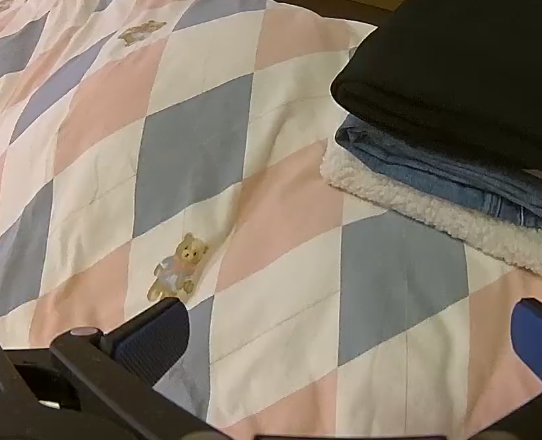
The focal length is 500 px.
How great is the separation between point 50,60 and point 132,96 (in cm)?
28.6

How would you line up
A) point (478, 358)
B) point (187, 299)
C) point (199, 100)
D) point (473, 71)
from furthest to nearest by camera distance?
1. point (199, 100)
2. point (187, 299)
3. point (478, 358)
4. point (473, 71)

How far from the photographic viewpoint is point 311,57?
58.8 cm

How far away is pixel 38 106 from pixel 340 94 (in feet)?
1.54

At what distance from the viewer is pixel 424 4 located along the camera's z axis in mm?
411

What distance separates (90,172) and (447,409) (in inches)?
17.56

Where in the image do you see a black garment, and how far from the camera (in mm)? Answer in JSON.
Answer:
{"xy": [500, 70], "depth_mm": 345}

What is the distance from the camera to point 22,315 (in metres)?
0.51

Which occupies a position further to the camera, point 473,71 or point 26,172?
point 26,172

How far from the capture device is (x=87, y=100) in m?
0.58

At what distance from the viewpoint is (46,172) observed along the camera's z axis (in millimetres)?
569

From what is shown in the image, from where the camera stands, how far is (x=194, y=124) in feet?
1.82

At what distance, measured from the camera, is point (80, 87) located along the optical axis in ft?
1.98

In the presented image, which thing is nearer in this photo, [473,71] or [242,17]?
[473,71]

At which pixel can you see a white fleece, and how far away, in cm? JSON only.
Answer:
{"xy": [461, 229], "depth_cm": 43.3}

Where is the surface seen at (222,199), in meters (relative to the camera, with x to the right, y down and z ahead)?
(-0.052, -0.022, 0.530)

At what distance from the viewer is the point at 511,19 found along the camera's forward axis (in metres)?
0.38

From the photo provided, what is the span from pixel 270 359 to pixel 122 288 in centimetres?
18.0

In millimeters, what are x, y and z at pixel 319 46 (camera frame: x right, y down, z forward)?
(57, -219, 600)
